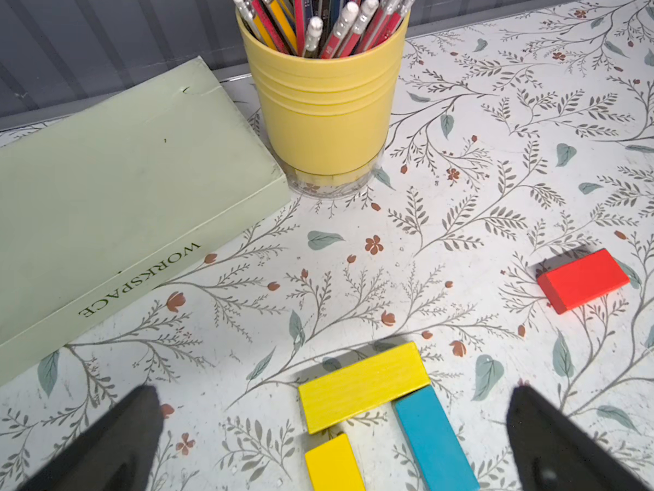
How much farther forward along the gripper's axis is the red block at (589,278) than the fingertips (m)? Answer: Roughly 0.168 metres.
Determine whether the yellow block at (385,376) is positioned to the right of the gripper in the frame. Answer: Yep.
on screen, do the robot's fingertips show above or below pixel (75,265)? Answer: The robot's fingertips appear below pixel (75,265) in the camera image.
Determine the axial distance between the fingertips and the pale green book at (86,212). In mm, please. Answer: Still 199 millimetres.
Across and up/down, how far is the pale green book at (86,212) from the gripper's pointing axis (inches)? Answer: It's 7.9 inches left and 2.4 inches down.
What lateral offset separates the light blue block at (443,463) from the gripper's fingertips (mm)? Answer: Close to 71 millimetres right.
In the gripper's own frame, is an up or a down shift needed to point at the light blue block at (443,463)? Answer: Move the gripper down.
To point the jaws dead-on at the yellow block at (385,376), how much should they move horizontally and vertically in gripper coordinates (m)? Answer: The gripper should go 0.038 metres right and 0.138 metres down.
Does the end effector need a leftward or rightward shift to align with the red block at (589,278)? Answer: Going by the photo, right.
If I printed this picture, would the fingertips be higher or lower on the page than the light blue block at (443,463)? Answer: In the picture, the fingertips appear higher than the light blue block at (443,463).
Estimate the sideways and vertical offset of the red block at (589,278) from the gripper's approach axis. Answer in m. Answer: The sideways and vertical offset from the gripper's axis to the red block at (589,278) is 0.203 metres right and 0.099 metres down.
